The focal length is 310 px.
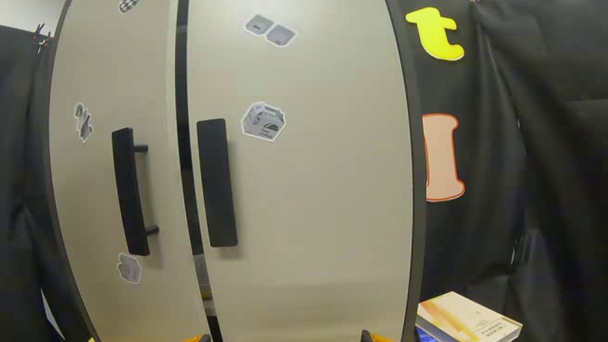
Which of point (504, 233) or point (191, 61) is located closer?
point (191, 61)

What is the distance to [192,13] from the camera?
0.929 feet

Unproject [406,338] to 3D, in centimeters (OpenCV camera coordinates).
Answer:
(15.1, 25.8, 33.7)

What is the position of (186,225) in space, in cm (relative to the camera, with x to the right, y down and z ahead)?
(-12.1, 6.2, 28.4)

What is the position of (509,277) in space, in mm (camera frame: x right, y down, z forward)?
(717, 370, 776)

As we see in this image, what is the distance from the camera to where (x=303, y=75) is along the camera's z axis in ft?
0.981

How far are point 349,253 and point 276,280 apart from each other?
0.087 metres

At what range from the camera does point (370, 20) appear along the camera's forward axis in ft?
1.026

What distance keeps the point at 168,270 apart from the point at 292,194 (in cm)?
17.0

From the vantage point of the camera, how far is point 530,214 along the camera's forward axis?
2.506 ft

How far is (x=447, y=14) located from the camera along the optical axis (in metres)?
0.911

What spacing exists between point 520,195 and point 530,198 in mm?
38

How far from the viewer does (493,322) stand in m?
0.490

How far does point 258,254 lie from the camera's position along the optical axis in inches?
11.77

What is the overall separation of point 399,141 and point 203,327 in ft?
1.096

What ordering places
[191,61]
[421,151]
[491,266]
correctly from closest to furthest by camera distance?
1. [191,61]
2. [421,151]
3. [491,266]

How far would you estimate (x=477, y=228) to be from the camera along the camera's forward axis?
2.806 ft

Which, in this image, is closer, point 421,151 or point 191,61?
point 191,61

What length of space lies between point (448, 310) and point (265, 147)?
636 mm

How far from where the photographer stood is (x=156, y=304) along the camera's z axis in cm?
29.1

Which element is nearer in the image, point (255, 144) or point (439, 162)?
point (255, 144)

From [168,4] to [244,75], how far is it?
0.504 ft

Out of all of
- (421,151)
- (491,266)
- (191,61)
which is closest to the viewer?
(191,61)
